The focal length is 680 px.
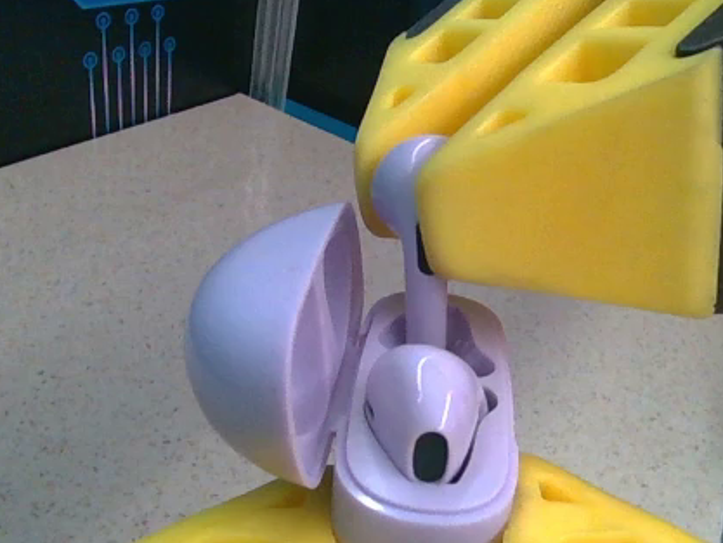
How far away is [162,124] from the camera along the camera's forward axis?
0.816 m

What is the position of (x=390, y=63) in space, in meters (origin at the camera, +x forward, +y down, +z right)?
(0.114, -0.035, 0.005)

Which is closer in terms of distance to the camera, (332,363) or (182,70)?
(332,363)

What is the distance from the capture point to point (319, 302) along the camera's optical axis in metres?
0.080

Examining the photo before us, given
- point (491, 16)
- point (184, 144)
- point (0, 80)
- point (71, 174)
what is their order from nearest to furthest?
point (491, 16), point (0, 80), point (71, 174), point (184, 144)

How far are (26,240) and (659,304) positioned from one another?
23.65 inches

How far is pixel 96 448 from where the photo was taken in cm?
43.4

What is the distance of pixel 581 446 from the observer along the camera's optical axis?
50.3 centimetres

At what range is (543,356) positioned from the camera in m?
0.582

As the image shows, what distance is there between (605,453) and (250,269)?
48.9 centimetres

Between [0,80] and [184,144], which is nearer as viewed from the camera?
[0,80]

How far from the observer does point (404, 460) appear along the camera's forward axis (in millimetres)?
69

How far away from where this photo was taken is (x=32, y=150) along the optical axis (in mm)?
704

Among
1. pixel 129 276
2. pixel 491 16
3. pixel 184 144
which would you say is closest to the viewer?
pixel 491 16

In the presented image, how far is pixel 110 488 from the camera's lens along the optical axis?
41.2 cm

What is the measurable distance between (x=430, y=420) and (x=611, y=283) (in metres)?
0.033

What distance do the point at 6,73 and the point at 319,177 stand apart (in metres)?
0.323

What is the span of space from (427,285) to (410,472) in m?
0.028

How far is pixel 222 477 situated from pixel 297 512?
0.379m

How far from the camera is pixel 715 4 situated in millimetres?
79

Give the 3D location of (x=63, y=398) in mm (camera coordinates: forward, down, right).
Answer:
(462, 84, -197)

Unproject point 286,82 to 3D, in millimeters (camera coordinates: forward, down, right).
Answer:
(955, -267, -104)

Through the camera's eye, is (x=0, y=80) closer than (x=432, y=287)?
No
